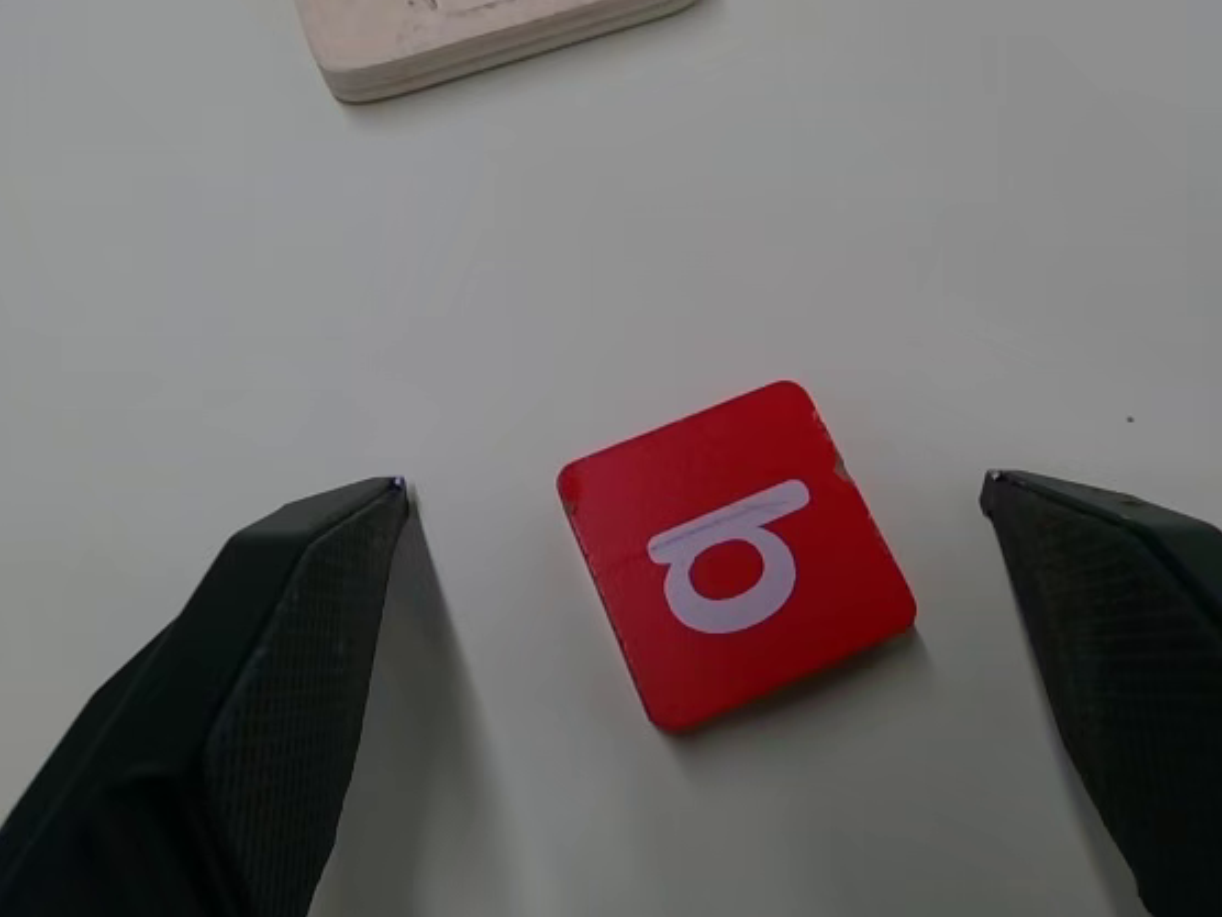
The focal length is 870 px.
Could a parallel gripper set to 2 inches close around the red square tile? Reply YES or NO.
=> YES
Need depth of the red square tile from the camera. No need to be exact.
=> 4 inches
